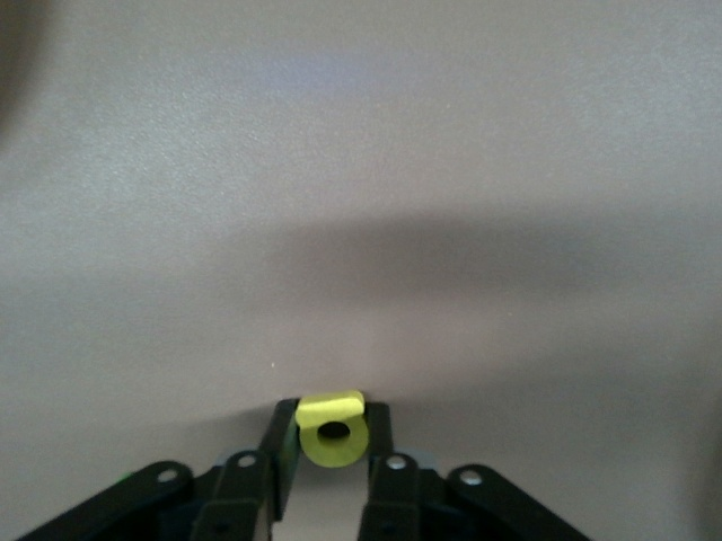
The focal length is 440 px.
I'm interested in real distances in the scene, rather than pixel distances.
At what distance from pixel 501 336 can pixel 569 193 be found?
53 millimetres

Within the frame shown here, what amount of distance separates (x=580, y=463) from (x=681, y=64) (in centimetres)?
14.1

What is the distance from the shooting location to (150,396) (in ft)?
0.51

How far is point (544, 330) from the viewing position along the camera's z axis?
0.15 m

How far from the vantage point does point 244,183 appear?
14.4cm

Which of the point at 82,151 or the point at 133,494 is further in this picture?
the point at 82,151

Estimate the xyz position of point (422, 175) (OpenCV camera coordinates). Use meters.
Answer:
(0.019, -0.032, 0.144)

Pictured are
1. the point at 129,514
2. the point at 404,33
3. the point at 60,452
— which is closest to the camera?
the point at 129,514

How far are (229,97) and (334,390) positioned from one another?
105 millimetres

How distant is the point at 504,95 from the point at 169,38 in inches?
4.27

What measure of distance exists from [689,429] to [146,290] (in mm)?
201

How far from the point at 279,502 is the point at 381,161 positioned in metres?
0.11

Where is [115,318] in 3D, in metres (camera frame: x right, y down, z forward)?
(-0.086, 0.016, 0.151)

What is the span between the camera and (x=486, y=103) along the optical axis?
0.461 feet

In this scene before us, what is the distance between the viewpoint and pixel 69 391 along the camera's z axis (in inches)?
6.10

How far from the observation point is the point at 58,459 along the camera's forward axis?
6.25 inches

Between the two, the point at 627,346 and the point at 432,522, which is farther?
the point at 627,346

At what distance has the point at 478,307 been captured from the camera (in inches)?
5.94

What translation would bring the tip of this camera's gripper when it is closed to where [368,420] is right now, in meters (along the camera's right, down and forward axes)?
(0.012, -0.009, -0.017)

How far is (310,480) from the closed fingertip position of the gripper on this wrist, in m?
0.02

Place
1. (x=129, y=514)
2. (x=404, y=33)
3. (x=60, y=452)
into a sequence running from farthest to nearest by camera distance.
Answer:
(x=60, y=452), (x=404, y=33), (x=129, y=514)

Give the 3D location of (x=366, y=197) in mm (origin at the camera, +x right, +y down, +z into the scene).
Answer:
(1, -25, 145)

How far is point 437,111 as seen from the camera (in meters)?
0.14

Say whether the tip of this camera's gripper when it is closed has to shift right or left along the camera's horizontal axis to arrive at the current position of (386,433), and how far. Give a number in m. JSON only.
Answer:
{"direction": "right", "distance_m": 0.018}

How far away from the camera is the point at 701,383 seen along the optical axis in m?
0.15

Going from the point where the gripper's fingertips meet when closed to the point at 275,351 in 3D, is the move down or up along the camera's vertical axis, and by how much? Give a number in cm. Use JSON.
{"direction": "up", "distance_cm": 3.2}

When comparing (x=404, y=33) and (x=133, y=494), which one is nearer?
(x=133, y=494)
